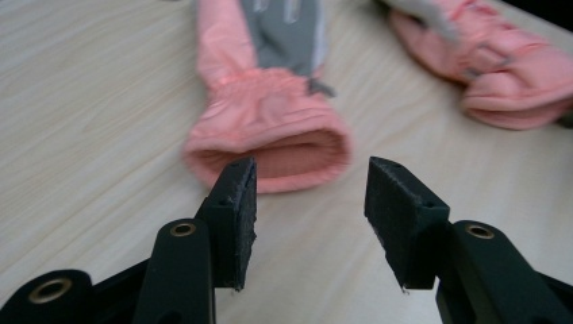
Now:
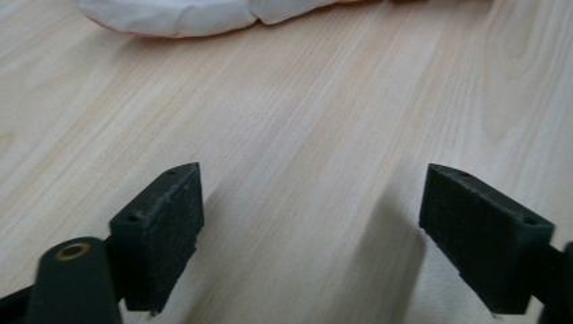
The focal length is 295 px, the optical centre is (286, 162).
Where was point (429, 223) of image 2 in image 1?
on the gripper
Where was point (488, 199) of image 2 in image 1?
on the gripper
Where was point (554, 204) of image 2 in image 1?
out of view
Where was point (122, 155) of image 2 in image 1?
out of view
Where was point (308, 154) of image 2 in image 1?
out of view
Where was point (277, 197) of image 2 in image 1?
out of view
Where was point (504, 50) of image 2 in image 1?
out of view
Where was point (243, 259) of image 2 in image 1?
out of view
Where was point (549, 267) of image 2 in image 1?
on the gripper
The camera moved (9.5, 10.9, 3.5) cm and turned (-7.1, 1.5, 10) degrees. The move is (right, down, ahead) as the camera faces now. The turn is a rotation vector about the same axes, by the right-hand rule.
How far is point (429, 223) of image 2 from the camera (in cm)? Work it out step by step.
In image 1: it moves with the camera, so can't triangulate
Estimated depth ≈ 8.9 cm
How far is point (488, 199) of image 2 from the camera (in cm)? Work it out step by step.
In image 1: it moves with the camera, so can't triangulate
Estimated depth ≈ 6.8 cm
